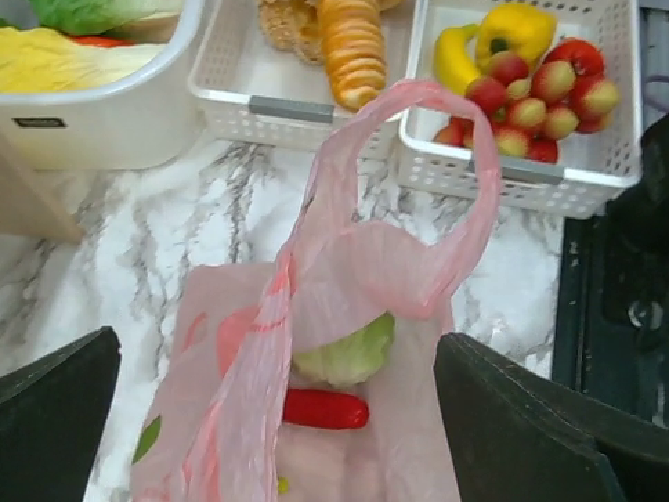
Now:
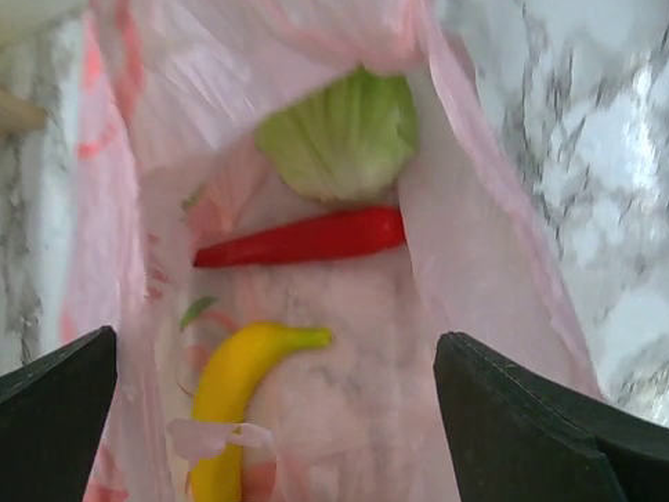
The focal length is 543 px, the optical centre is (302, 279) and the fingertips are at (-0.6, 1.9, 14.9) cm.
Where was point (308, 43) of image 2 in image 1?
[371, 292]
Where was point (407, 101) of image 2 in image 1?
[391, 332]
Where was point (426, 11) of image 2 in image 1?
[442, 300]
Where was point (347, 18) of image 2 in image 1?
[397, 287]
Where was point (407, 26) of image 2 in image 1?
[430, 304]
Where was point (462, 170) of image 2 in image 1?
[421, 385]
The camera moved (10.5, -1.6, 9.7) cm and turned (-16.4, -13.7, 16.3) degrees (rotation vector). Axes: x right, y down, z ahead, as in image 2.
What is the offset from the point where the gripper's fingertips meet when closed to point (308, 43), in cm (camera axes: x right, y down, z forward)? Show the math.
Match in image 1: (371, 292)
Lens distortion: small
With the camera's turn undone = (371, 292) rotated by (16.4, 13.7, -16.3) degrees = (492, 88)
Disparity in x = 492 - 308 = 184 px
Pixels from centre = 492 - 302 = 190 px
Depth = (focal length · move right - pixels from centre · move ahead) / disparity = (543 · 10.5 - 190 · 9.7) / 184 = (5701.5 - 1843) / 184 = 3858.5 / 184 = 21.0 cm
Right of the camera = (x - centre x) · depth / focal length = (308 - 302) · 21.0 / 543 = 0.2 cm
Down from the camera = (y - centre y) · depth / focal length = (43 - 279) · 21.0 / 543 = -9.1 cm
From the fingertips = (right, down, depth) - fingertips = (0.2, -9.1, 21.0) - (-0.6, 1.9, 14.9) = (0.8, -11.0, 6.1) cm
Between the fingers? no
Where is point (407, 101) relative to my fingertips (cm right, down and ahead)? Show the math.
Match in image 1: (391, 332)
Lens distortion: small
With the camera's turn undone = (391, 332) rotated by (16.4, 13.7, -16.3) degrees = (524, 125)
Disparity in x = 524 - 407 = 117 px
Pixels from centre = 524 - 302 = 222 px
Depth = (focal length · move right - pixels from centre · move ahead) / disparity = (543 · 10.5 - 222 · 9.7) / 117 = (5701.5 - 2153.4) / 117 = 3548.1 / 117 = 30.3 cm
Right of the camera = (x - centre x) · depth / focal length = (407 - 302) · 30.3 / 543 = 5.9 cm
Down from the camera = (y - centre y) · depth / focal length = (101 - 279) · 30.3 / 543 = -9.9 cm
From the fingertips = (right, down, depth) - fingertips = (5.9, -9.9, 30.3) - (-0.6, 1.9, 14.9) = (6.5, -11.8, 15.4) cm
Between the fingers? no
